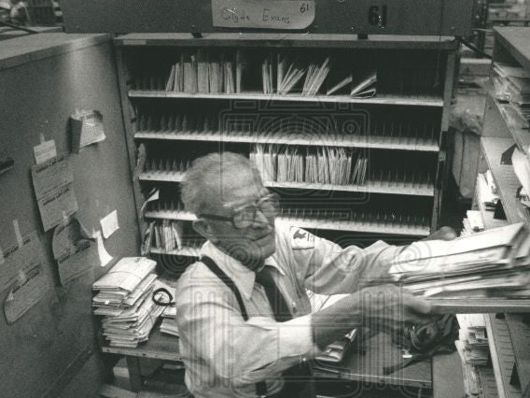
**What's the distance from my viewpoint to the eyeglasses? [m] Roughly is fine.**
1.3 m.

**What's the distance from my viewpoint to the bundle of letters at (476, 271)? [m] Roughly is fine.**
1.2 m.

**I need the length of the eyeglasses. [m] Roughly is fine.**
0.2 m.

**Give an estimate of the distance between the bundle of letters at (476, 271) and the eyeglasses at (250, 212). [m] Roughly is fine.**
0.5 m.

